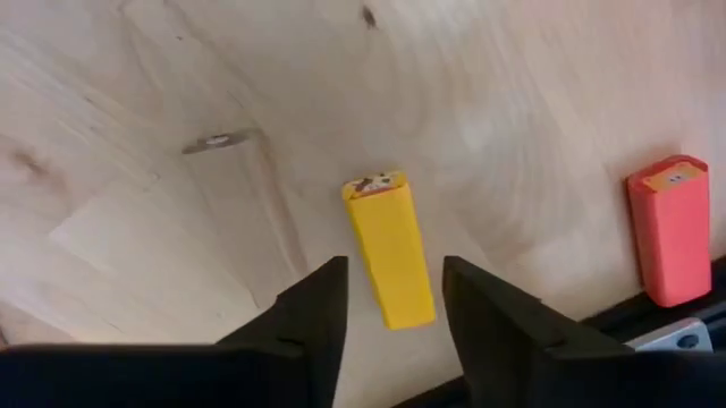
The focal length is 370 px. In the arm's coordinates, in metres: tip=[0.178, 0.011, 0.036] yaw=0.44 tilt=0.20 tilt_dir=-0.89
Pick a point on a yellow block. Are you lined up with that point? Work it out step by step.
Yellow block: pixel (390, 249)
Spot straight below the gripper: (391, 218)
Gap right in the image ≈ 0.001 m
Gap up in the image ≈ -0.014 m
Image right, in the arm's axes = (cos(yaw), sin(yaw)) = (cos(0.44), sin(0.44)) = (0.905, 0.426)
Image up, in the arm's axes = (-sin(yaw), cos(yaw)) = (-0.426, 0.905)
Move = gap right * image right + gap up * image up = 0.001 * (0.905, 0.426) + (-0.014) * (-0.426, 0.905) = (0.007, -0.012) m
Goal = tip + move = (0.178, 0.011) + (0.007, -0.012) = (0.185, -0.001) m
Distance to move = sqrt(0.007^2 + (-0.012)^2) = 0.014 m
Lined up (within 0.02 m)? 0.014 < 0.02, so yes
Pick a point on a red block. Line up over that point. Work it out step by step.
Red block: pixel (669, 227)
Spot straight below the gripper: (391, 218)
Gap right in the image ≈ 0.116 m
Gap up in the image ≈ -0.012 m
Image right, in the arm's axes = (cos(yaw), sin(yaw)) = (cos(0.44), sin(0.44)) = (0.905, 0.426)
Image up, in the arm's axes = (-sin(yaw), cos(yaw)) = (-0.426, 0.905)
Move = gap right * image right + gap up * image up = 0.116 * (0.905, 0.426) + (-0.012) * (-0.426, 0.905) = (0.110, 0.039) m
Goal = tip + move = (0.178, 0.011) + (0.110, 0.039) = (0.288, 0.050) m
Distance to move = sqrt(0.110^2 + 0.039^2) = 0.117 m
Lined up to begin with (within 0.02 m)? 0.117 >= 0.02, so no
